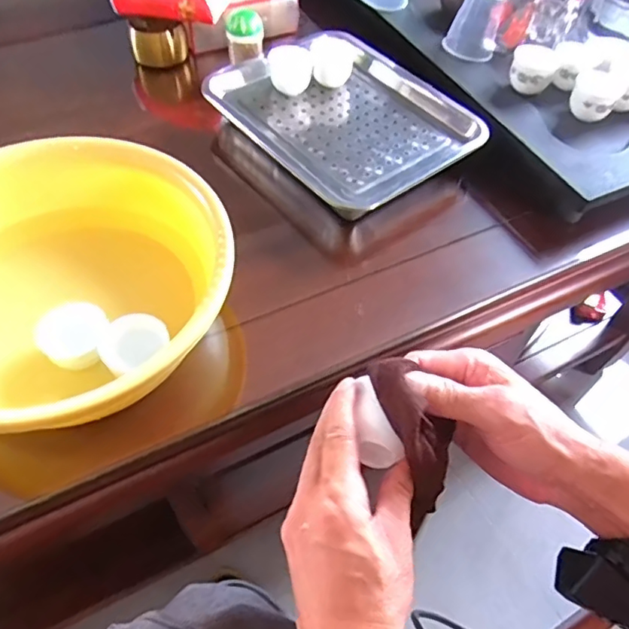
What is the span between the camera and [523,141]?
24.53 inches

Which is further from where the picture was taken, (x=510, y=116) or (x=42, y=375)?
(x=510, y=116)

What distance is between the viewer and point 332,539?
29.3 centimetres

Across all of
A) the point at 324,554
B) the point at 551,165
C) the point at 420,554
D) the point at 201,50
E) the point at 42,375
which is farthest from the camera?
the point at 420,554

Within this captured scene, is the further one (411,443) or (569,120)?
(569,120)

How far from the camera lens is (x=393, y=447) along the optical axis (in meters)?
0.34

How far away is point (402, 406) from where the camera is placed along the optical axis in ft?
1.07

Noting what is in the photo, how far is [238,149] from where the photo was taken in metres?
0.72

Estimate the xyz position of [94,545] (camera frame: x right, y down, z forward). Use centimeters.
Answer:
(-26.7, 27.9, 67.0)

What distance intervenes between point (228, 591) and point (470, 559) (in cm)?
60.2

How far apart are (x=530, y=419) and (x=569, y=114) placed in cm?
47.9

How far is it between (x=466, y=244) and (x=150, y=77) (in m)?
0.52

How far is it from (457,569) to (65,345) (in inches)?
29.17

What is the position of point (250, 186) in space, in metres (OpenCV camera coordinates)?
(-0.082, -0.162, 0.702)

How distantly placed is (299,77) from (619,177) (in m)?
0.39

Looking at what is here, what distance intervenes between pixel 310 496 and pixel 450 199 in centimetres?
42.8

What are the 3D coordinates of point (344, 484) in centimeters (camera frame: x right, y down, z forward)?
(1.7, 9.4, 30.7)

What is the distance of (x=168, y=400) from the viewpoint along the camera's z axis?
21.11 inches

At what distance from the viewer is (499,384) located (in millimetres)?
344

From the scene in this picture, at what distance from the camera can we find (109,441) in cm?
51.4

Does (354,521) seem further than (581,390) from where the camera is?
No

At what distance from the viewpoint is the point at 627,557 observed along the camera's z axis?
34.2 cm

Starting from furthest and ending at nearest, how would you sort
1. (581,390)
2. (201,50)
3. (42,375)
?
1. (581,390)
2. (201,50)
3. (42,375)
